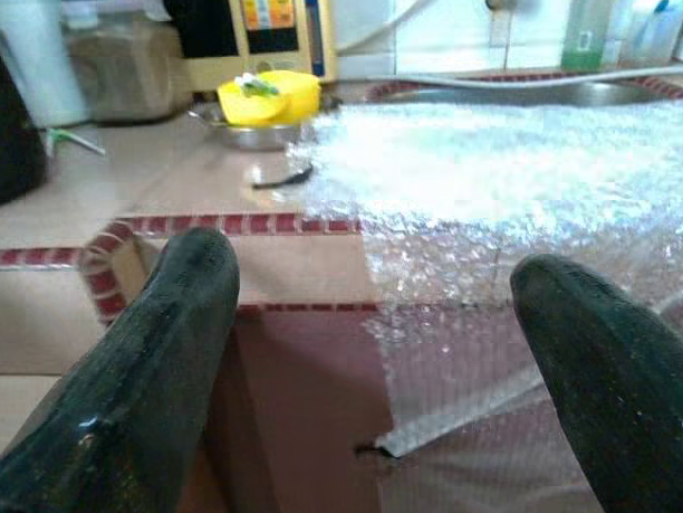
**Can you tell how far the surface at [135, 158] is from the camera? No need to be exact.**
46cm

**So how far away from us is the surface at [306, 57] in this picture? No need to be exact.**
61cm

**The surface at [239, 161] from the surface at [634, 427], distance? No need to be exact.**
40cm

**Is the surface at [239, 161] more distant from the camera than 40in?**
No

